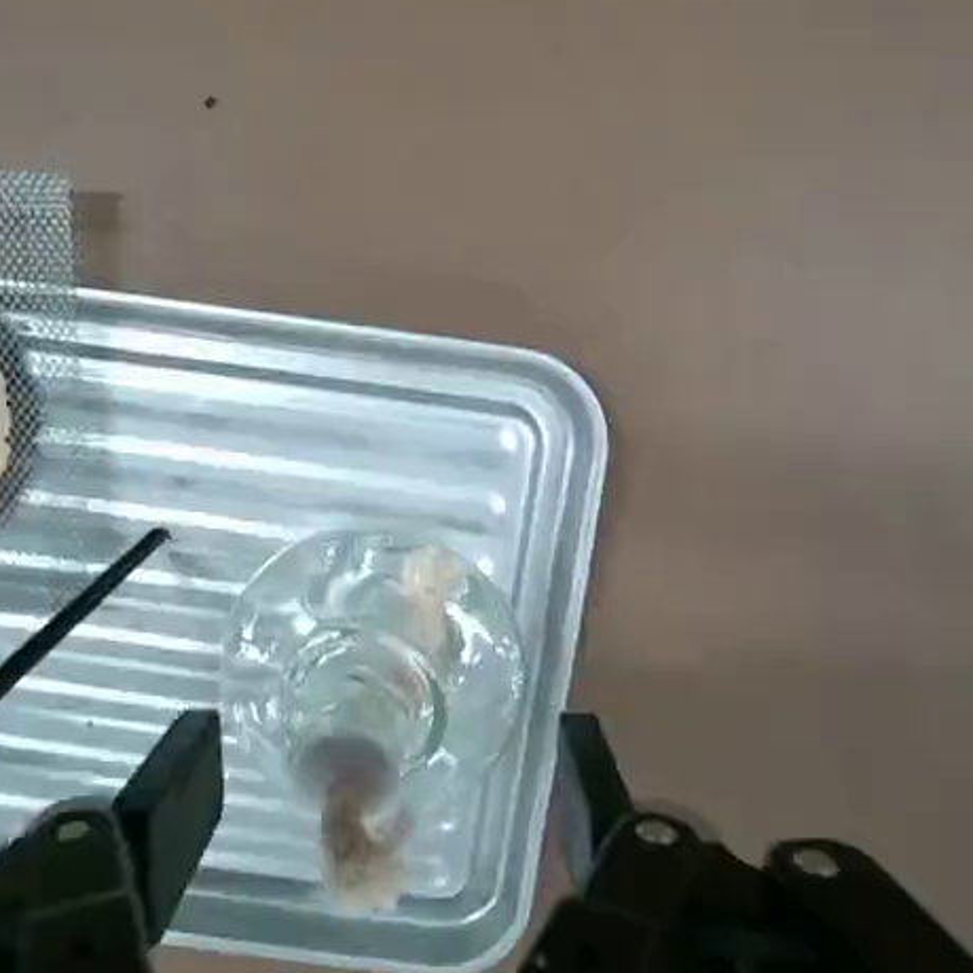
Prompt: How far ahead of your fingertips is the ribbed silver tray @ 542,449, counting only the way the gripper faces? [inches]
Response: About 3.7 in

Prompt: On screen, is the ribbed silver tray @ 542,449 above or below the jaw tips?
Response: Above

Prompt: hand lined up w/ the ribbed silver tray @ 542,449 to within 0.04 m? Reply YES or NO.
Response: NO

